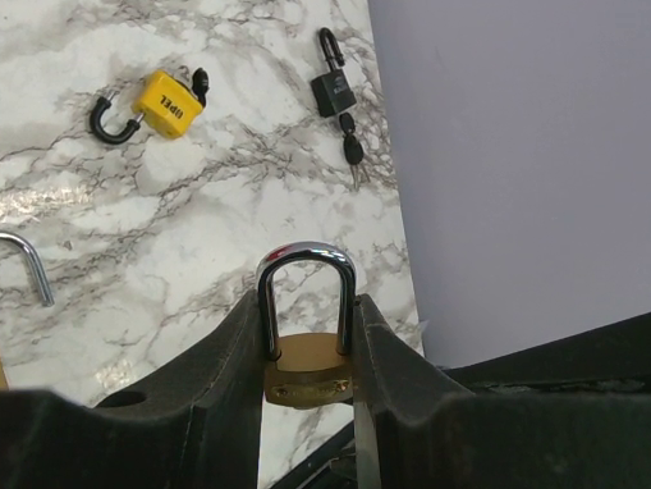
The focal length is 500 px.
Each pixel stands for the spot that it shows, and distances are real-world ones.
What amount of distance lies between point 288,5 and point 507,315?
0.517m

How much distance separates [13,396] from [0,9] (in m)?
0.402

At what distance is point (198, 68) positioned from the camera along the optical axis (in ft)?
1.450

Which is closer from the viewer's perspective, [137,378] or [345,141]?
[137,378]

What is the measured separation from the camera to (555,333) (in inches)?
27.39

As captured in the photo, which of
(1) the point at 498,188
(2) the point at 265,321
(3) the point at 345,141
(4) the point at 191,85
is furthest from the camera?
(1) the point at 498,188

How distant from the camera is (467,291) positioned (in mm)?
763

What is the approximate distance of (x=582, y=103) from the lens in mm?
624

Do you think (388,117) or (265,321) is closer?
(265,321)

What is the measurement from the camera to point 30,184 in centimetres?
34.7

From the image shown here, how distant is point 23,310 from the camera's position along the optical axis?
33.8cm

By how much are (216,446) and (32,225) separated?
0.331 meters

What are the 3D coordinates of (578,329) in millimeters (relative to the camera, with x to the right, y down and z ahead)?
(346, 116, 676)

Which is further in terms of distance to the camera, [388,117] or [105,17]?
[388,117]

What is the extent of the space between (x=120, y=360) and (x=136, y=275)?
6.7cm

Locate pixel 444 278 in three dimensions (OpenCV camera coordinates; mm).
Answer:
(186, 53, 781)

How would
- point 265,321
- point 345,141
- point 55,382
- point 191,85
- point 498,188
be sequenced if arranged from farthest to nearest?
point 498,188 > point 345,141 > point 191,85 > point 55,382 > point 265,321

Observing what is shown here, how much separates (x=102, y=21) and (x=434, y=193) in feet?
1.686

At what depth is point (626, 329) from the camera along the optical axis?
166mm

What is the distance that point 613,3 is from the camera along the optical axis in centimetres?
58.5

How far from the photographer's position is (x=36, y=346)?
34.3 centimetres

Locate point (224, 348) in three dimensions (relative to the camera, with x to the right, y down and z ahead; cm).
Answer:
(-2.0, 2.0, 9.9)

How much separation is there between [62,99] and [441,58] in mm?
532
